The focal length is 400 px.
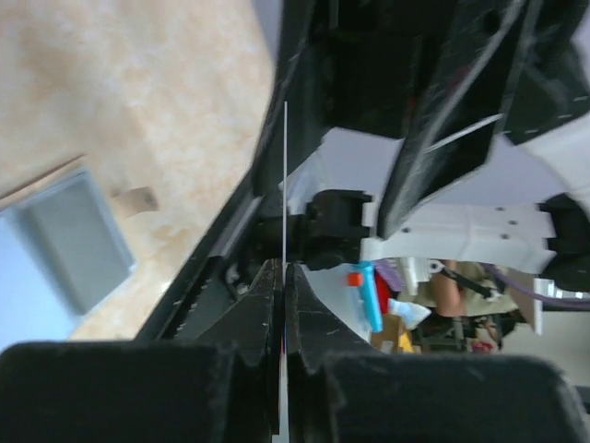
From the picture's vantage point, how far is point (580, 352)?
12.971ft

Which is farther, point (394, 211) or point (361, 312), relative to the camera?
point (361, 312)

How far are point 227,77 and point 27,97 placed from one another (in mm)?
280

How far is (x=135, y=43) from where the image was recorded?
1.195ft

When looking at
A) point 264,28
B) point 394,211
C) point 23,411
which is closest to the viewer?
point 23,411

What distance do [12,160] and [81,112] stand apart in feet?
0.235

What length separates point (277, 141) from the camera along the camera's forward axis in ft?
0.547

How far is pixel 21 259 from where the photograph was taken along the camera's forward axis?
247 mm

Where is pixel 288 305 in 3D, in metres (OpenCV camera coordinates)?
(-0.002, 0.021, 0.100)

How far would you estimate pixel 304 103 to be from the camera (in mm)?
180

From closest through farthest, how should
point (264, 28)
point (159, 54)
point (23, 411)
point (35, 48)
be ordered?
point (23, 411)
point (35, 48)
point (159, 54)
point (264, 28)

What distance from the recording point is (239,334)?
0.080 metres

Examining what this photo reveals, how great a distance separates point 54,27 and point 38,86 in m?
0.051

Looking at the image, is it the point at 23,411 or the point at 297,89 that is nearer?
the point at 23,411

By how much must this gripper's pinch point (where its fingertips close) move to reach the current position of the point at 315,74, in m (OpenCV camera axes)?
(0.014, -0.087, 0.034)

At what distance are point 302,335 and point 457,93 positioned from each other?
11.0 centimetres

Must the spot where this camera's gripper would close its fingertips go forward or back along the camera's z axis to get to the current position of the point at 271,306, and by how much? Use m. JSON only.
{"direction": "back", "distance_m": 0.051}

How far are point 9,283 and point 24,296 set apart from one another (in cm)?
1.3

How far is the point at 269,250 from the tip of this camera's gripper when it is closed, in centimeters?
36.3

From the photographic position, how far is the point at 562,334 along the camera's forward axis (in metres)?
4.068

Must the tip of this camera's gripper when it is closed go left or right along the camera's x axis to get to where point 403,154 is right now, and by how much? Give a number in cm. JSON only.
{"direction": "right", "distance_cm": 4.3}

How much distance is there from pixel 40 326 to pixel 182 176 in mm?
199

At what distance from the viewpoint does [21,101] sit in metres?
0.261

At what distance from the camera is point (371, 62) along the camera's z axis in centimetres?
19.0

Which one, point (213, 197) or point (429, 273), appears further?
point (429, 273)

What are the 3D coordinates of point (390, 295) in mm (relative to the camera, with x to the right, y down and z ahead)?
(264, 206, 1116)

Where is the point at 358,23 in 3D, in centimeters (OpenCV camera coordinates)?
(2.9, -9.1, 18.4)
